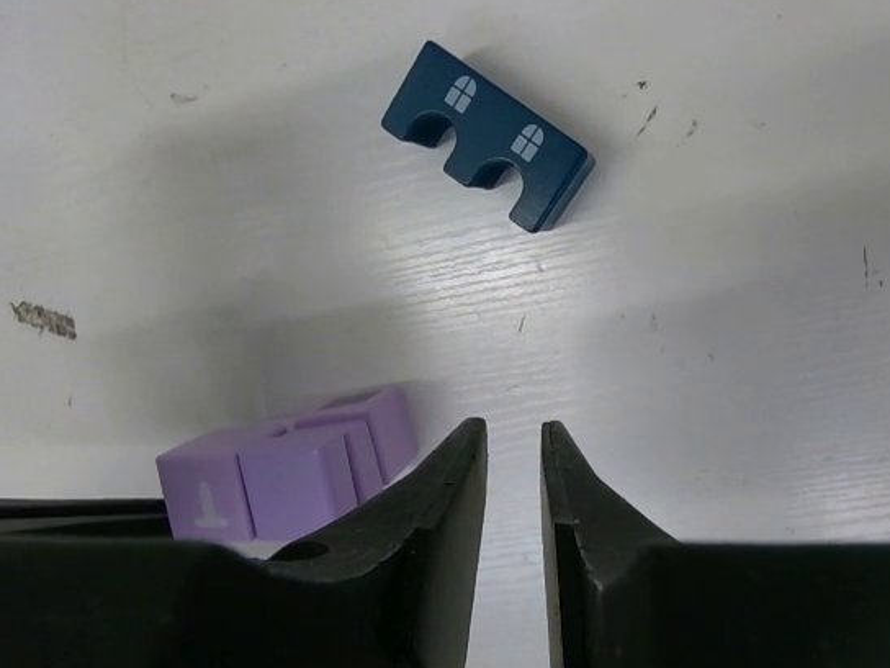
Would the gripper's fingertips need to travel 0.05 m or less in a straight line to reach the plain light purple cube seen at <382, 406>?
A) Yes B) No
B

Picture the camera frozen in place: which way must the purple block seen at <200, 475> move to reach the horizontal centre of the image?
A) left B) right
B

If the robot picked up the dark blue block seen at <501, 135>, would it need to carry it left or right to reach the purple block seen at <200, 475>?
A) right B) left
B

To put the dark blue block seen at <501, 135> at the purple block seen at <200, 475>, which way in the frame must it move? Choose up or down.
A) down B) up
A

